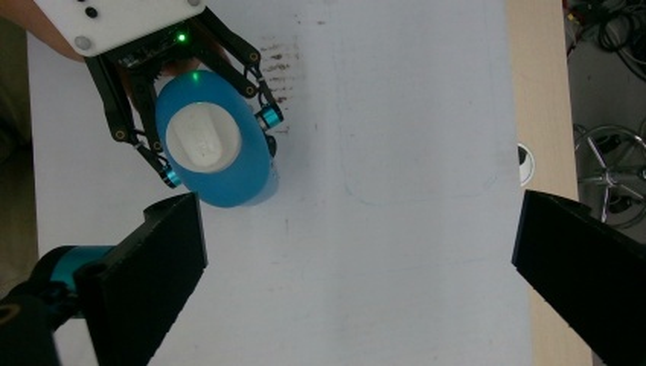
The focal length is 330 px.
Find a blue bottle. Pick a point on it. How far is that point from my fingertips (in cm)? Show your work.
Where the fingertips would meet: at (348, 207), depth ~ 11.2 cm
Blue bottle: at (212, 136), depth ~ 14.6 cm
Forward = object depth - fingertip depth = 14.6 - 11.2 = 3.4 cm
Right of the fingertips ~ -5.7 cm
Down from the fingertips ~ -2.9 cm
Total distance = sqrt(forward**2 + right**2 + down**2) = sqrt(3.4**2 + (-5.7)**2 + (-2.9)**2) = 7.2 cm
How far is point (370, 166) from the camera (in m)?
0.352
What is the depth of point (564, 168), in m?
0.399
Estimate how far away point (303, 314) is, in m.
0.336
